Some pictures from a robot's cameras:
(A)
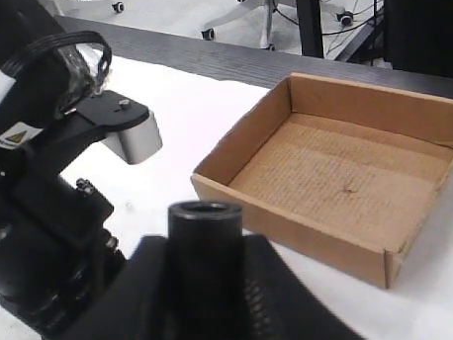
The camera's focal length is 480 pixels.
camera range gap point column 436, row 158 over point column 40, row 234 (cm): 15
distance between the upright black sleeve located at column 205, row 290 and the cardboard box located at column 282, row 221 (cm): 23
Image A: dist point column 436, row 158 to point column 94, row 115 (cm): 27
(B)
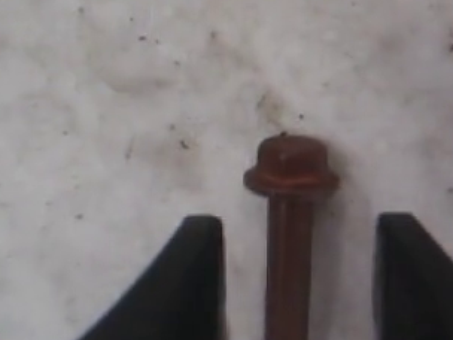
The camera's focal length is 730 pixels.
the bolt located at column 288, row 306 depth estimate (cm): 16
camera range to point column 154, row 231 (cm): 17
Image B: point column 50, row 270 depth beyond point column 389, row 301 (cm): 7
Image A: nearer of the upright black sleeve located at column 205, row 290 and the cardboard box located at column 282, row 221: upright black sleeve
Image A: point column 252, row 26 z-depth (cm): 215
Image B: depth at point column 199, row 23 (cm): 16
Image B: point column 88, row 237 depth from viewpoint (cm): 18
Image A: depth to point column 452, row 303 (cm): 30
